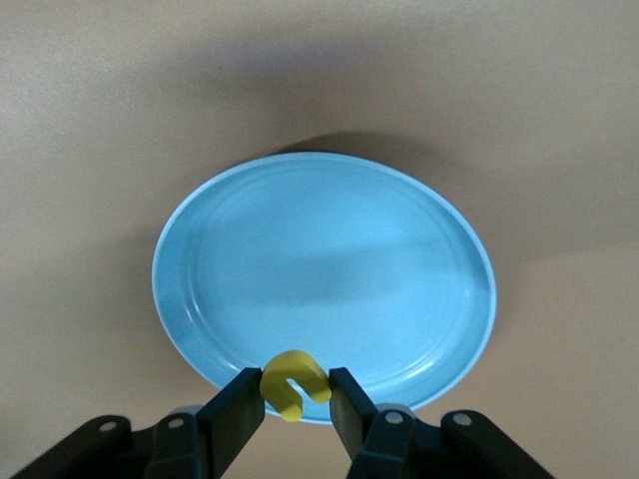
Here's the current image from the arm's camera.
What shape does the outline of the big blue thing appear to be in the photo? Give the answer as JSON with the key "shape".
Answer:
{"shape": "oval"}
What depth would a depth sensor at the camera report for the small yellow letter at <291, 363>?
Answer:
14.1 centimetres
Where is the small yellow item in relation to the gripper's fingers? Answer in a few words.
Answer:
between the gripper's fingers
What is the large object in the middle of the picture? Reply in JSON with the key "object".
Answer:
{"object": "plate"}
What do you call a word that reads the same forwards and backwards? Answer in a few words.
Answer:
a palindrome
